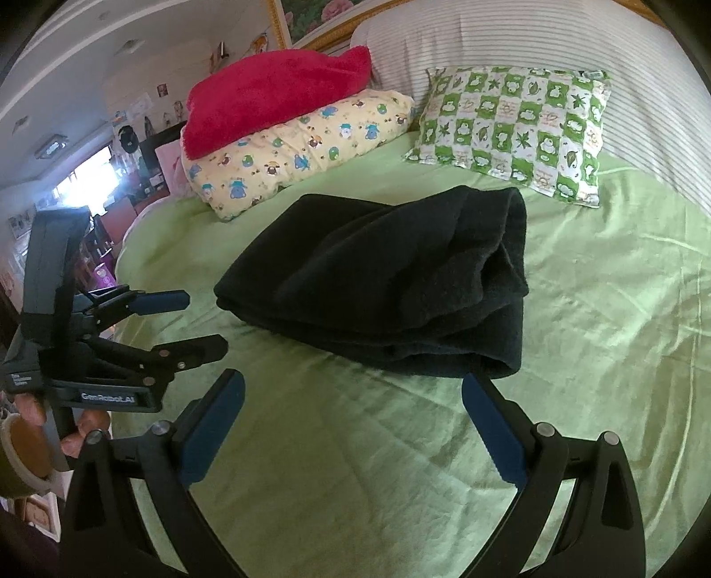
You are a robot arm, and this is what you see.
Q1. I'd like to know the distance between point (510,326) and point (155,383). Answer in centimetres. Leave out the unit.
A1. 19.1

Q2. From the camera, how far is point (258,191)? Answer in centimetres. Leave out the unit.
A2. 45.2

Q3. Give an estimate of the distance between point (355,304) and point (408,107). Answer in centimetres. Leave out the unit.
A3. 53.2

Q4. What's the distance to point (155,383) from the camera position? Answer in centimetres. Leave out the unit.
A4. 10.6

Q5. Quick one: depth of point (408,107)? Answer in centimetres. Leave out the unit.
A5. 48.2

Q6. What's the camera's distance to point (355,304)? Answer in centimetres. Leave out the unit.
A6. 15.9

